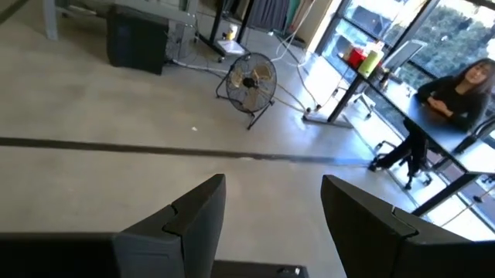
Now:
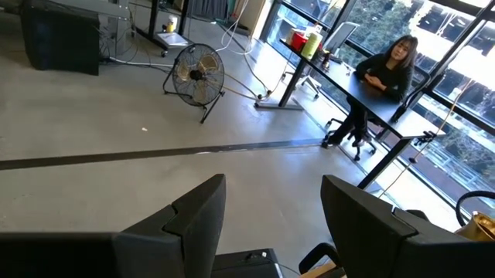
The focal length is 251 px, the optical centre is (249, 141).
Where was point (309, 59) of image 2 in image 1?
[366, 76]
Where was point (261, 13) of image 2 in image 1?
[319, 27]
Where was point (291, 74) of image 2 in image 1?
[344, 90]
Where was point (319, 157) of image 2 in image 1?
[364, 179]
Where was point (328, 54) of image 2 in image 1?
[387, 73]
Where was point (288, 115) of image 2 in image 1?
[336, 132]
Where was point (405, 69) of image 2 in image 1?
[480, 95]
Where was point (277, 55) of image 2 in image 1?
[331, 70]
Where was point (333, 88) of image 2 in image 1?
[389, 109]
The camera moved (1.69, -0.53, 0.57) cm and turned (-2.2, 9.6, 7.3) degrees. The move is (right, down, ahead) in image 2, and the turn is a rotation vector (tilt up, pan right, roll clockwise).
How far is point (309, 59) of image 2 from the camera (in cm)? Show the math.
Same point in image 1: (366, 76)
Lens distortion: small
Corrected for the turn = (366, 76) rotated by (2.2, -9.6, -7.3) degrees = (310, 59)
Shift in x = 310 - 309 = 1 px, too small to triangulate
Estimated depth ≈ 231.5 cm
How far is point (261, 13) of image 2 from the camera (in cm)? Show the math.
Same point in image 1: (319, 27)
Lens distortion: small
Corrected for the turn = (319, 27) rotated by (2.2, -9.6, -7.3) degrees = (261, 13)
Shift in x = 261 - 261 = 0 px, too small to triangulate
Estimated depth ≈ 458.1 cm
